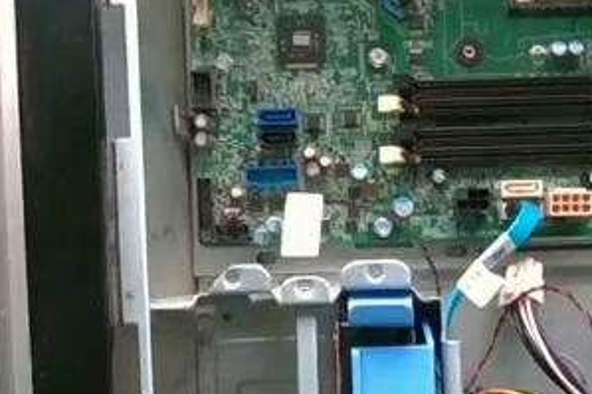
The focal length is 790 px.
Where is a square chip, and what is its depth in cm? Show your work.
Position in the image: (299, 32)
Endpoints: (301, 16), (301, 68)
Apparent size = 68 - 16 = 52 px
Actual size: about 2.2 cm
Distance from the camera = focal length * actual size / apparent size = 790 * 2.2 / 52 = 33.4 cm
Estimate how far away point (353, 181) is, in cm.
33.3
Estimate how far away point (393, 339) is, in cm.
20.1
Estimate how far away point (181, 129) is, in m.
0.319
